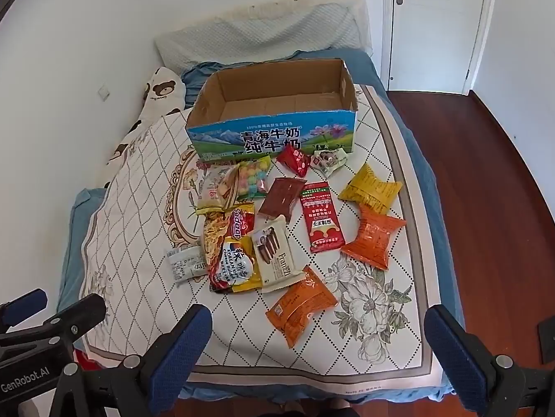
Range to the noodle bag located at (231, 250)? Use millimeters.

Approximately 357 millimeters

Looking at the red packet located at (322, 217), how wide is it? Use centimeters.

Approximately 4.8 centimeters

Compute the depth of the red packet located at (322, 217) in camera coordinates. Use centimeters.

Approximately 37.3 centimeters

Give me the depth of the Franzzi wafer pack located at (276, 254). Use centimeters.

Approximately 34.0 centimeters

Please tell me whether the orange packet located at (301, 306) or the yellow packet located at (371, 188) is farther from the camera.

The yellow packet

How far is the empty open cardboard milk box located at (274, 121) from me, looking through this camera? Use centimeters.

Approximately 36.0 centimeters

